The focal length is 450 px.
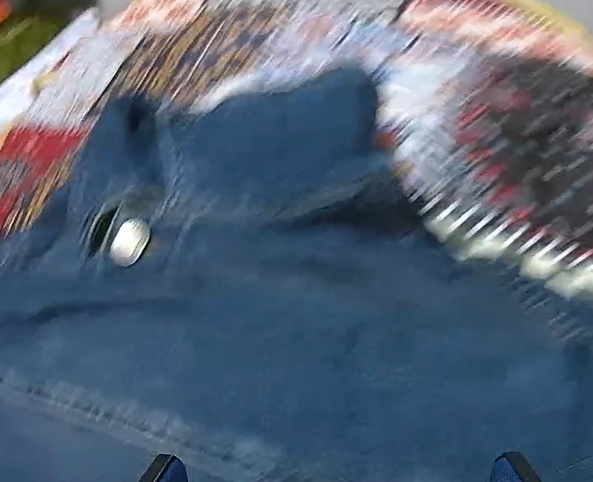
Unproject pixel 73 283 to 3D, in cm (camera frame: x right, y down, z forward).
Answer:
(-11.4, 1.7, 20.8)

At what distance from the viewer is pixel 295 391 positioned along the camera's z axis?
0.165 metres

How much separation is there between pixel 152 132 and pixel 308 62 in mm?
175

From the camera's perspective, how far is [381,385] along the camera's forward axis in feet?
0.516

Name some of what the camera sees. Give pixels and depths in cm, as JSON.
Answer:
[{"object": "silver button", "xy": [131, 242], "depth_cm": 20.9}]

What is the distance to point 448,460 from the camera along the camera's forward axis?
0.464 ft

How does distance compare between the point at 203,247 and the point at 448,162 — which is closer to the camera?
the point at 203,247

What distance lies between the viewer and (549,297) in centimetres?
17.5

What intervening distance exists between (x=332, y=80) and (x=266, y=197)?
7.3cm

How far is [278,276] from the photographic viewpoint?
7.26 inches

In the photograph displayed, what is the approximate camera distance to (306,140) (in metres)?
0.213

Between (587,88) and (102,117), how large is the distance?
368 millimetres

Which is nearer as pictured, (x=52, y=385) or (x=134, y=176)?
(x=52, y=385)

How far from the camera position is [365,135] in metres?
0.206

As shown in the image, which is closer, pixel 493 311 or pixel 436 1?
pixel 493 311

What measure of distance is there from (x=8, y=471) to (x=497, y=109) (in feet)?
1.203

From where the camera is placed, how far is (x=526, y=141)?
0.851 ft

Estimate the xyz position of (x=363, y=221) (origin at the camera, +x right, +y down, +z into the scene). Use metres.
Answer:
(0.030, -0.009, 0.201)
